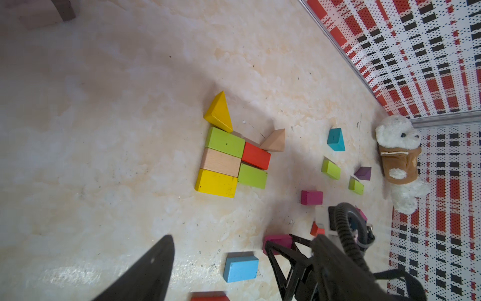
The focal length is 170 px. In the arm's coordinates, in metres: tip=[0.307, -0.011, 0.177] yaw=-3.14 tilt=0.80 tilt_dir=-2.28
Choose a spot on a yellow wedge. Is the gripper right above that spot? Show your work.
Yellow wedge: pixel (219, 112)
Going straight down, the gripper lands at: (175, 200)
Error right in the image ≈ 0.047 m
Error up in the image ≈ 0.114 m
Image right, in the arm's axes = (cos(yaw), sin(yaw)) = (cos(-3.14), sin(-3.14)) = (-1.000, -0.002)
Image up, in the arm's axes = (-sin(yaw), cos(yaw)) = (0.002, -1.000)
Move = error right · image right + error up · image up = 0.047 · (-1.000, -0.002) + 0.114 · (0.002, -1.000) = (-0.047, -0.114) m
Target = tip + move = (0.307, -0.011) + (-0.047, -0.114) = (0.260, -0.125) m
Length of the move = √((-0.047)² + (-0.114)²) = 0.123 m
Lined up (within 0.02 m)? 0.123 ≥ 0.02, so no
